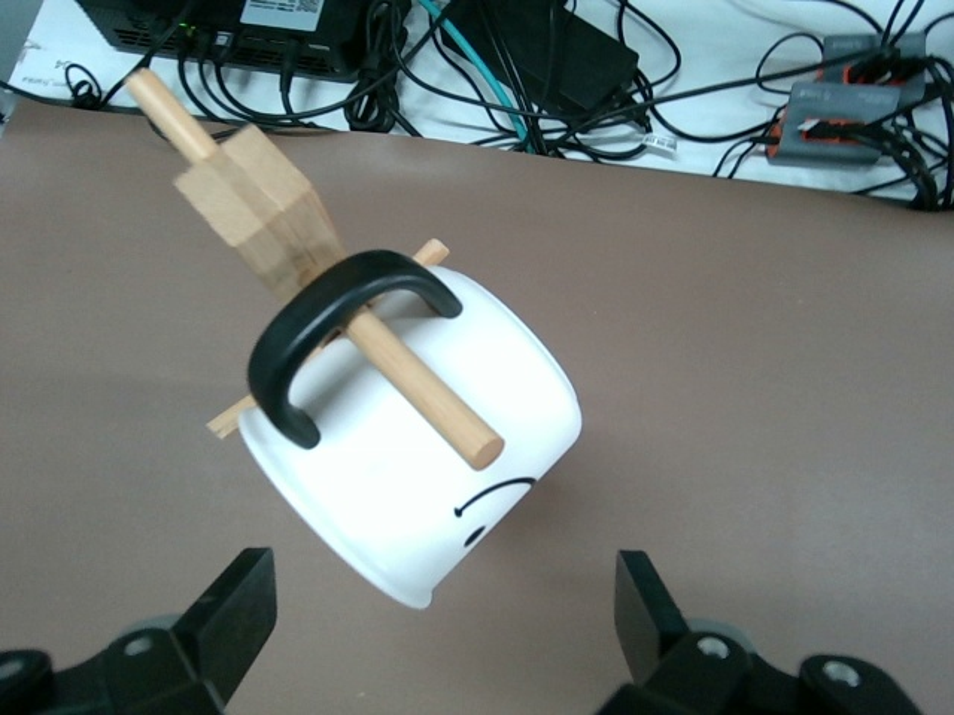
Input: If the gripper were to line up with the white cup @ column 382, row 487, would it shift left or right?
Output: left
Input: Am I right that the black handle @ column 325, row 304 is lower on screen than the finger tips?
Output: no
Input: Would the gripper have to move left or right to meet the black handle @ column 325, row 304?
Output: left
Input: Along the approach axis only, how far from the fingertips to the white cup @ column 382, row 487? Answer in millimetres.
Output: 8
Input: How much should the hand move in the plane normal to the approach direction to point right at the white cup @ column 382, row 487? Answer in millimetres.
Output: left: 19; up: 25
